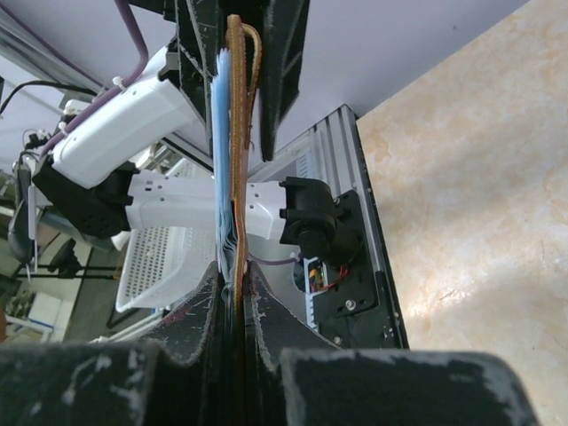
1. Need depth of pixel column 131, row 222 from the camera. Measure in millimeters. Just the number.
460
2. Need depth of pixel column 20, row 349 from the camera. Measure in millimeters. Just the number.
31
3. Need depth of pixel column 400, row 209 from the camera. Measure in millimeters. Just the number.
557
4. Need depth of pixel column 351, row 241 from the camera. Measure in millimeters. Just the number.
553
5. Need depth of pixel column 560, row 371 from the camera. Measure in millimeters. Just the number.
360
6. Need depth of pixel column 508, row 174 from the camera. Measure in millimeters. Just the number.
473
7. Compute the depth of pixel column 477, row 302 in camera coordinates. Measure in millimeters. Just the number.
433
